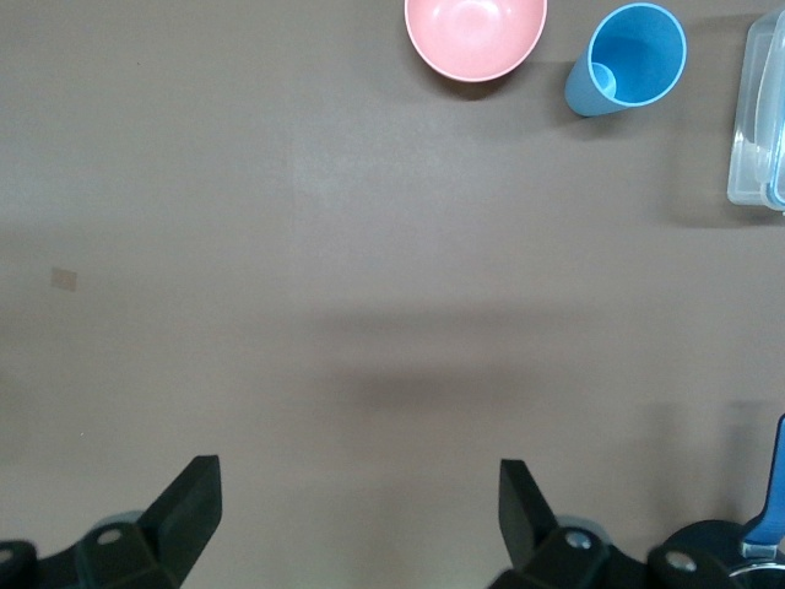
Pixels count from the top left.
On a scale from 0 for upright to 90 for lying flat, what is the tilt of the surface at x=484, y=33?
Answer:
79°
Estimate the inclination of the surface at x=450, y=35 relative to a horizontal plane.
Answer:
11°
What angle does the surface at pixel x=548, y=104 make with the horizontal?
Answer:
0°
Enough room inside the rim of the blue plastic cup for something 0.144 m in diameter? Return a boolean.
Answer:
false
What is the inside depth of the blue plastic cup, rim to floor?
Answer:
0.098 m
